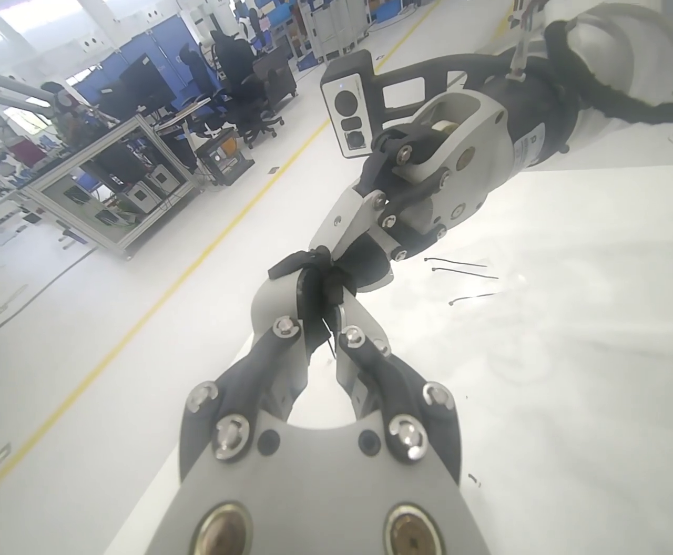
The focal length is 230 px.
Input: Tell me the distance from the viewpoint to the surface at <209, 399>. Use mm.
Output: 71
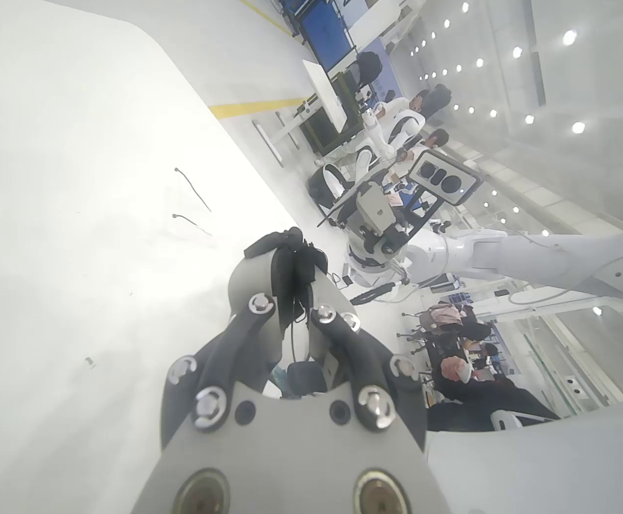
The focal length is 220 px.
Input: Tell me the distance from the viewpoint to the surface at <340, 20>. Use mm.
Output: 4254
